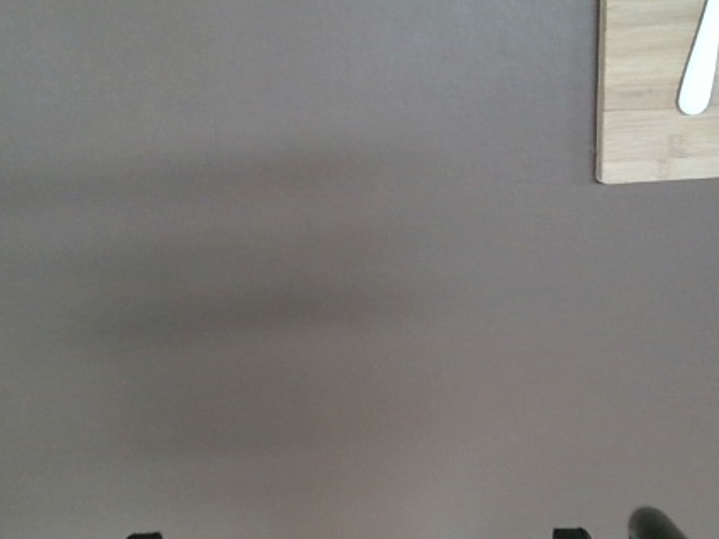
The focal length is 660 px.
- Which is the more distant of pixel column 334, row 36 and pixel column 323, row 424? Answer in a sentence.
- Given pixel column 334, row 36 and pixel column 323, row 424, the farther one from the lens is pixel column 323, row 424.
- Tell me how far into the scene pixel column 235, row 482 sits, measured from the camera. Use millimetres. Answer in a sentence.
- The camera sees pixel column 235, row 482 at a depth of 599 mm.
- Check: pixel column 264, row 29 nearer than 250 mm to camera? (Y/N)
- N
